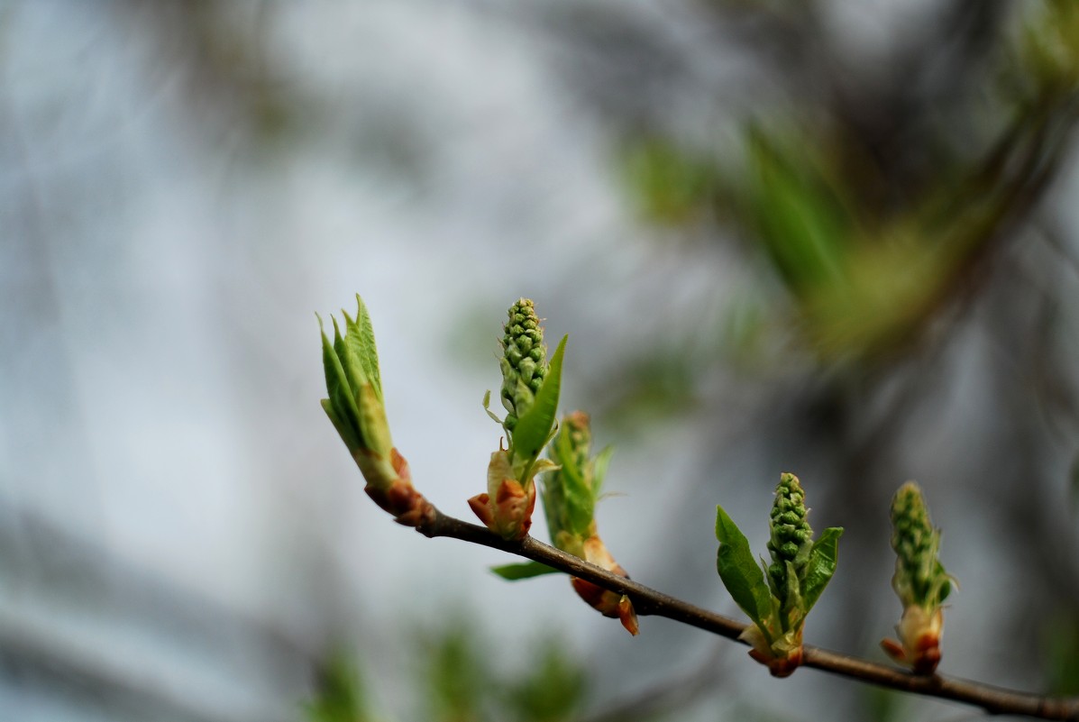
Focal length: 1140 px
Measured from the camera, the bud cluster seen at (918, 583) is sixteen centimetres away.
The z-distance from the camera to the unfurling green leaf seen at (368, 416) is fourteen centimetres.
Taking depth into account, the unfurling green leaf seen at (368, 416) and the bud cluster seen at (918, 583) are eight centimetres apart.
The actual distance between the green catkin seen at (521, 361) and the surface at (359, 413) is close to two centimetres.
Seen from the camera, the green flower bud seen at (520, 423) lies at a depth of fourteen centimetres.
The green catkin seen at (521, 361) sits fourteen centimetres from the camera.
